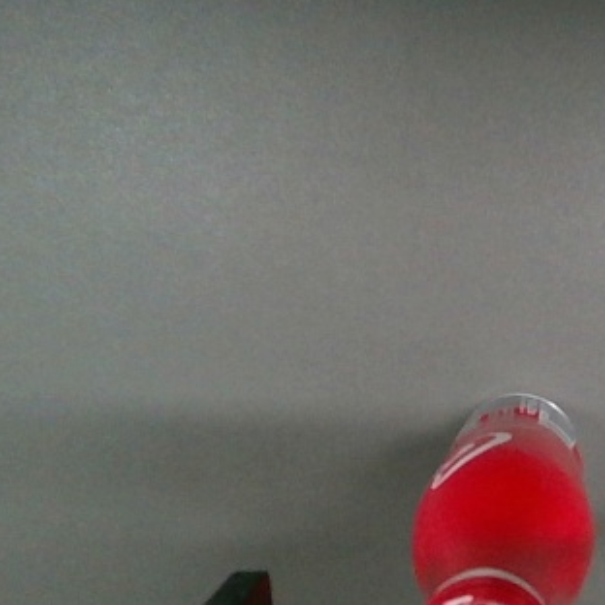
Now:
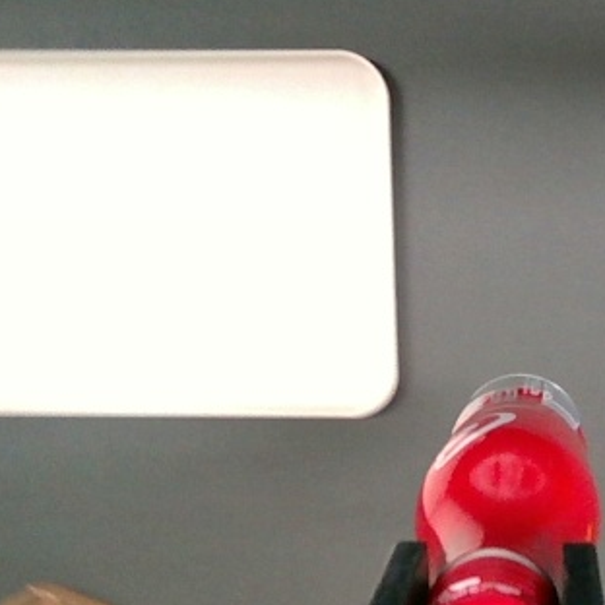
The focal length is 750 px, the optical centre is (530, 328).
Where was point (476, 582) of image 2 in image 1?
moved
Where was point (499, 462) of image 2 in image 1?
moved
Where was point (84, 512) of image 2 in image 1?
out of view
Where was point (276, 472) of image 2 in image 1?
out of view
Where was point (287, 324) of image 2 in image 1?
out of view
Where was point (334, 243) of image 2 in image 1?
out of view
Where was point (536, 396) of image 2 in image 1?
moved
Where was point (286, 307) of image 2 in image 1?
out of view
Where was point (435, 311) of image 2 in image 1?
out of view
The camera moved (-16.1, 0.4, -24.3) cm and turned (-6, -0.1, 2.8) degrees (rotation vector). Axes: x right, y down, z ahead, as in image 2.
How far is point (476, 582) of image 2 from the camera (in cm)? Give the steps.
Same point in image 1: it moved, so can't triangulate
Estimated depth ≈ 13.0 cm
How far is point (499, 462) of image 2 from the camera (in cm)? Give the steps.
Same point in image 1: it moved, so can't triangulate
Estimated depth ≈ 18.7 cm
